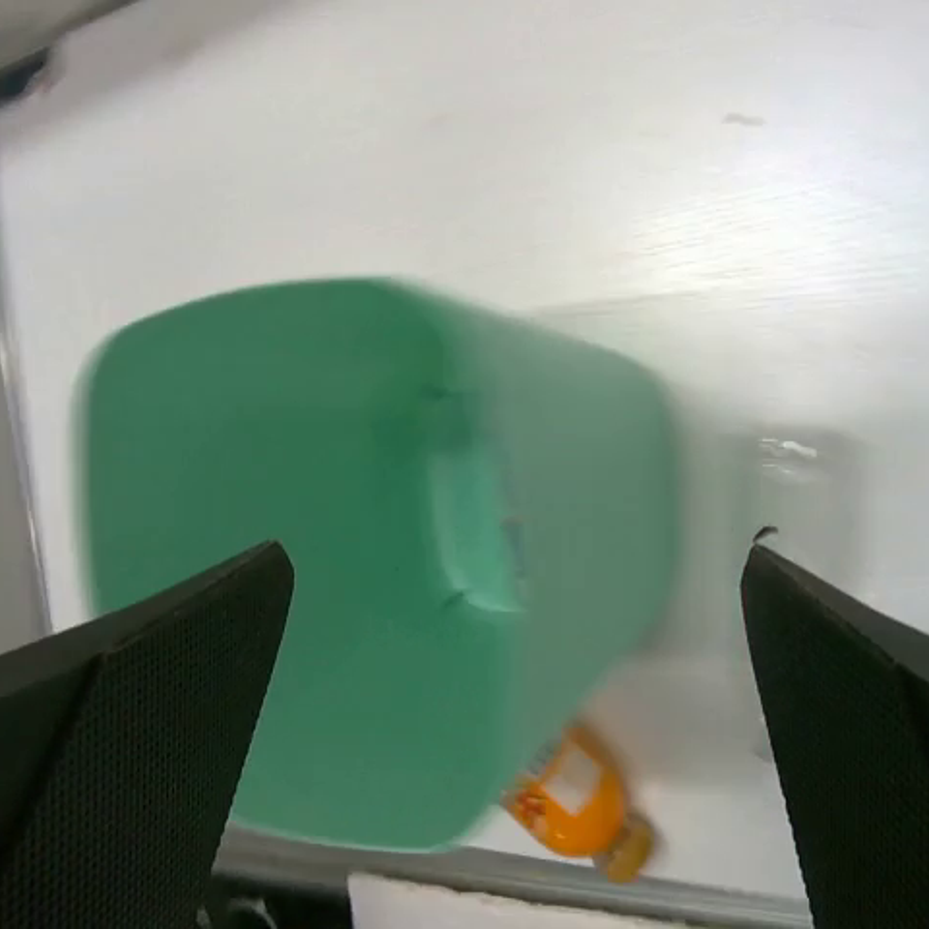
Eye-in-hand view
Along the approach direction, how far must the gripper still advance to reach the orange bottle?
Around 59 mm.
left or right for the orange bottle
Right.
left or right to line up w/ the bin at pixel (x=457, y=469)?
Left.
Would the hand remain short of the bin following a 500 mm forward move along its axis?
No.
